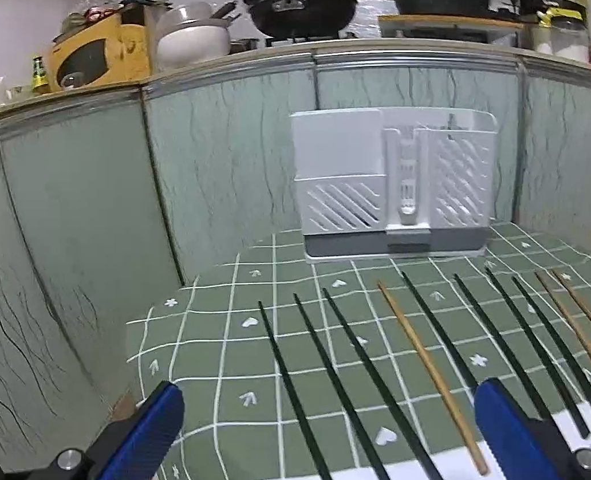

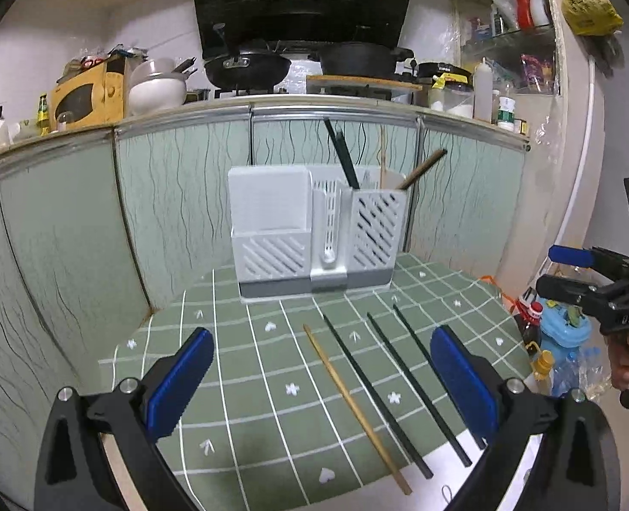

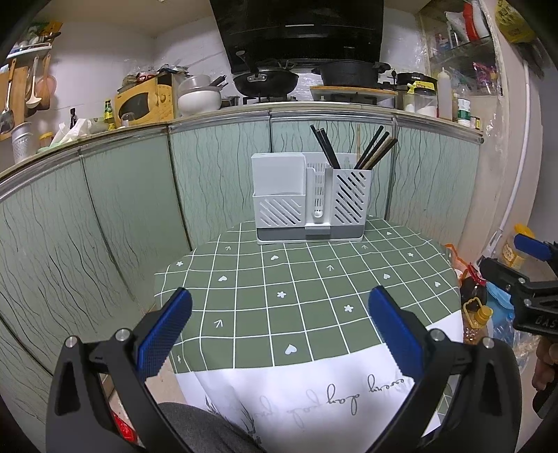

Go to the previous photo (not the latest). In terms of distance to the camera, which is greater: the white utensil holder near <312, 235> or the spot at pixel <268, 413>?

the white utensil holder near <312, 235>

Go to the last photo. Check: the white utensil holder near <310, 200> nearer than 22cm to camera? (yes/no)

no

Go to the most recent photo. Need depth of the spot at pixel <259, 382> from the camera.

about 20.2cm

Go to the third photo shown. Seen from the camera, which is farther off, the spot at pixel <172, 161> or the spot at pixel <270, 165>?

the spot at pixel <172, 161>

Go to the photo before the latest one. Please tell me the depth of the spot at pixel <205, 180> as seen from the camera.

about 66.4cm

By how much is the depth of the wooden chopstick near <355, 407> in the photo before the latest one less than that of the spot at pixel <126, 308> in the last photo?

36.1cm

